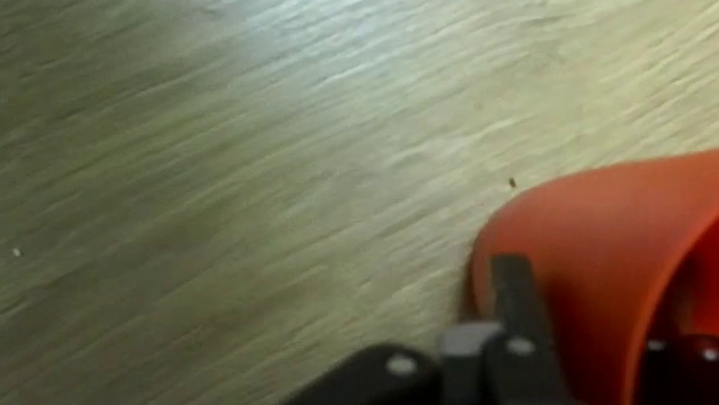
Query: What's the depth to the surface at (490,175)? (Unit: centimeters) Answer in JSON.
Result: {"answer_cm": 24.5}
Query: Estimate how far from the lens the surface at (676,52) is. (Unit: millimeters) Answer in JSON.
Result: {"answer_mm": 251}
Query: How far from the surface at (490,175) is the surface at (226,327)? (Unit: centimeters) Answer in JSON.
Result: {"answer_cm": 8.7}
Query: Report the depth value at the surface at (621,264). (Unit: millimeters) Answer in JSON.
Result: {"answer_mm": 144}
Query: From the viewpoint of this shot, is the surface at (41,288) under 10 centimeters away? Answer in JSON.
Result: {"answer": false}
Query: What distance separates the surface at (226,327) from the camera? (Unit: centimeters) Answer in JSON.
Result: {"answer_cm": 23.6}
